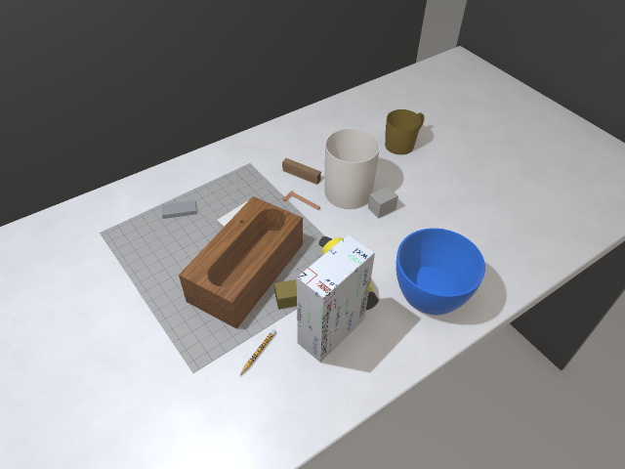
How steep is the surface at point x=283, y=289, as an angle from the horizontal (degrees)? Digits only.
0

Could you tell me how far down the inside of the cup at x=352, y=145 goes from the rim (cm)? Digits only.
11.0

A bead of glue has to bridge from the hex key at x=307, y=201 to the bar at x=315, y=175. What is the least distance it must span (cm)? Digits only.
4.7

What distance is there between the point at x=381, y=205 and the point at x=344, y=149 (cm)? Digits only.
13.8

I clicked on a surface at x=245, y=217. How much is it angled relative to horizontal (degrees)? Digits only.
1

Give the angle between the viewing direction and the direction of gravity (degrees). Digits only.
42

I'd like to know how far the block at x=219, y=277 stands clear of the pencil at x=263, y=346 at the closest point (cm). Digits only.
4.9

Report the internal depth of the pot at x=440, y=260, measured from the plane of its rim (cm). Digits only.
7.6

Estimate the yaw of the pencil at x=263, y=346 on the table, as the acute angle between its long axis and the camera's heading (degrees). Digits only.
31

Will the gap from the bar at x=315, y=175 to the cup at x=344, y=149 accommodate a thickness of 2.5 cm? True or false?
False.

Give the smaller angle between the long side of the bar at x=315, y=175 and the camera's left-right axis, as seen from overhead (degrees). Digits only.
30

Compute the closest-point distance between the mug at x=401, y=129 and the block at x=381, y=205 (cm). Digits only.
13.9

